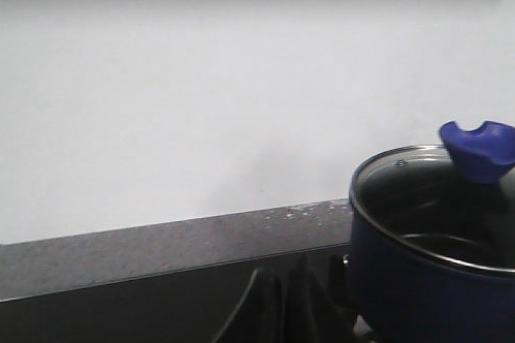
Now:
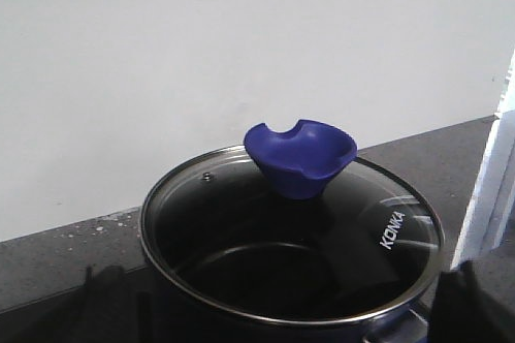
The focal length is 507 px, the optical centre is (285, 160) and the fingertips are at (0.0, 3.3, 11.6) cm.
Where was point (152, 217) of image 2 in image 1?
[359, 186]
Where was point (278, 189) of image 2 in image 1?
[464, 173]
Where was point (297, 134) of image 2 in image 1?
[483, 132]
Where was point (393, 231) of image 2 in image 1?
out of view
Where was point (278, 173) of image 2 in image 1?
[467, 157]
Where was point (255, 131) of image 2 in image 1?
[447, 127]
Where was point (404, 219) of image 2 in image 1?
out of view
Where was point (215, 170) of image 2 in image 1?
[408, 160]
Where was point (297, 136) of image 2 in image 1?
[483, 133]
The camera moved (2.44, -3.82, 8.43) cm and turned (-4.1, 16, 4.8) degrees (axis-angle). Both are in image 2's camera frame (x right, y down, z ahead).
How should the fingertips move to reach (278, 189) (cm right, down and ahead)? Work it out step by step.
Same point in image 1: (464, 173)
Lens distortion: small
Without the rotation = (464, 173) rotated by (4.1, -16, -4.8) degrees = (315, 128)
Shift in y = 128 - 189 = -61 px
Pixels from centre = 128 - 160 = -32 px
Depth = (focal length * move down - pixels from centre * move ahead) / shift = (507 * (-3.82) - (-32) * 8.43) / (-61) = (-1936.74 - (-269.76)) / (-61) = -1666.98 / (-61) = 27.3 cm
Right of the camera = (x - centre x) * depth / focal length = (278 - 285) * 27.3 / 507 = -0.4 cm
Down from the camera = (y - centre y) * depth / focal length = (189 - 160) * 27.3 / 507 = 1.6 cm
From the fingertips = (right, down, depth) - fingertips = (-0.4, 1.6, 27.3) - (0.0, 3.3, 11.6) = (-0.4, -1.7, 15.7) cm
Between the fingers? no
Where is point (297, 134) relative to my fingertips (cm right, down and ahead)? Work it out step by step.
Same point in image 1: (483, 132)
Lens distortion: small
Without the rotation = (483, 132) rotated by (4.1, -16, -4.8) degrees = (329, 88)
Shift in y = 88 - 134 = -46 px
Pixels from centre = 88 - 160 = -72 px
Depth = (focal length * move down - pixels from centre * move ahead) / shift = (507 * (-3.82) - (-72) * 8.43) / (-46) = (-1936.74 - (-606.96)) / (-46) = -1329.78 / (-46) = 28.9 cm
Right of the camera = (x - centre x) * depth / focal length = (297 - 285) * 28.9 / 507 = 0.7 cm
Down from the camera = (y - centre y) * depth / focal length = (134 - 160) * 28.9 / 507 = -1.5 cm
From the fingertips = (right, down, depth) - fingertips = (0.7, -1.5, 28.9) - (0.0, 3.3, 11.6) = (0.7, -4.8, 17.3) cm
Between the fingers? no
